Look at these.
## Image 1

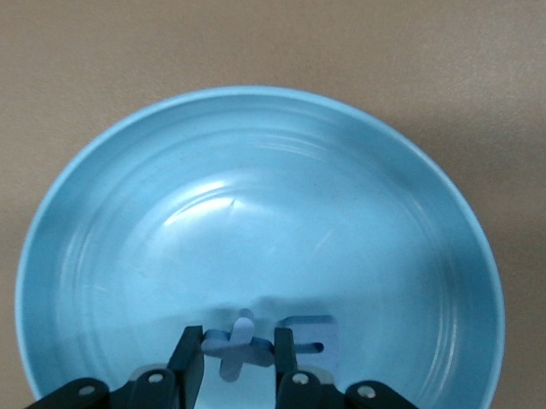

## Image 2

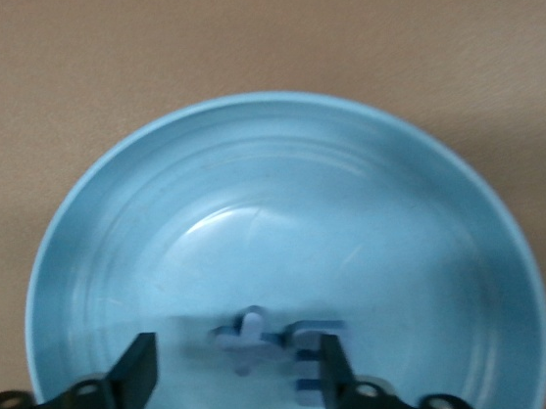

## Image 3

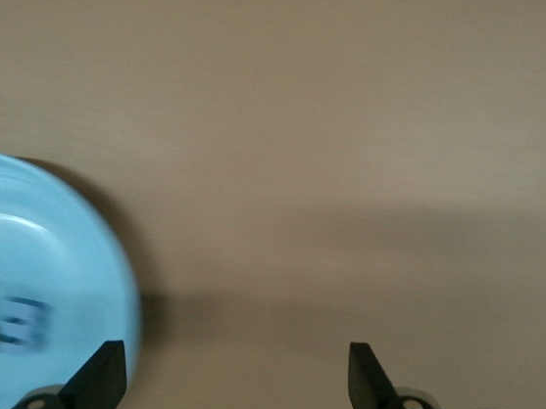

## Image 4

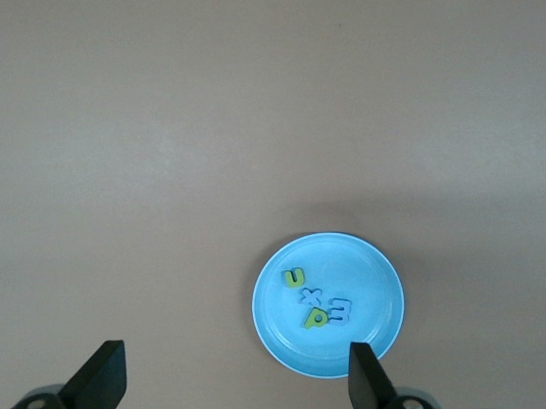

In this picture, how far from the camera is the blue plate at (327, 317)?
~51.9 centimetres.
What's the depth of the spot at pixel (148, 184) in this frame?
~51.4 centimetres.
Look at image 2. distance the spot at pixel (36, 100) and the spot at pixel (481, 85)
~18.6 centimetres.
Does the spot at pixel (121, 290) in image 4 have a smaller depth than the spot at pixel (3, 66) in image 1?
No.
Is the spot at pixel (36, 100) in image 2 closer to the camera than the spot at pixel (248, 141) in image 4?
Yes.
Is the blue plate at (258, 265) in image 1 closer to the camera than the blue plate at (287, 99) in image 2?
No.
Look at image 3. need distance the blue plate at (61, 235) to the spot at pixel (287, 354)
~16.9 centimetres.
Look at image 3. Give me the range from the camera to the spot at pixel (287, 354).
~25.6 centimetres.
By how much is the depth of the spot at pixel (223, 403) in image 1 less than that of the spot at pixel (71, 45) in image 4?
31.8 centimetres.
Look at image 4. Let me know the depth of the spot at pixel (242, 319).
~52.8 centimetres.
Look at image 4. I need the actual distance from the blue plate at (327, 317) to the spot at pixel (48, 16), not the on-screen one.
~55.0 centimetres.
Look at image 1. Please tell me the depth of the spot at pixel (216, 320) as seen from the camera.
~17.7 centimetres.
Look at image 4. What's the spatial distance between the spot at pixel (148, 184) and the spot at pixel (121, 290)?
~15.5 centimetres.
